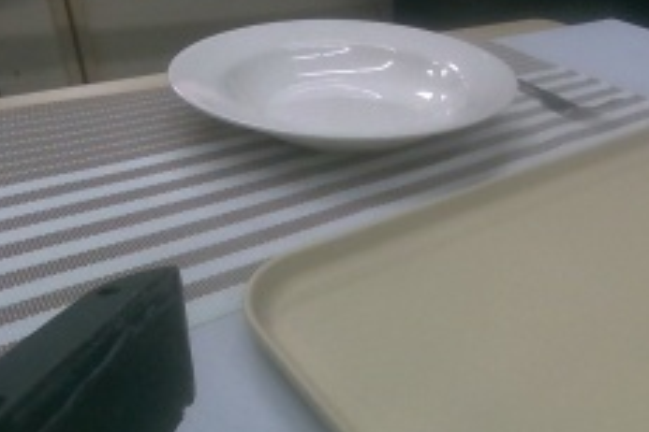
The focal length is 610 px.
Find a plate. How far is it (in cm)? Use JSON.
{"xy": [338, 85], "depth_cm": 43.4}
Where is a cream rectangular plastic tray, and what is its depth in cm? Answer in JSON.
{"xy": [518, 338], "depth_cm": 23.4}
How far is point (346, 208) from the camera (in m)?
0.31
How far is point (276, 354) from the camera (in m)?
0.20
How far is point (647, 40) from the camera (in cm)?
63.3
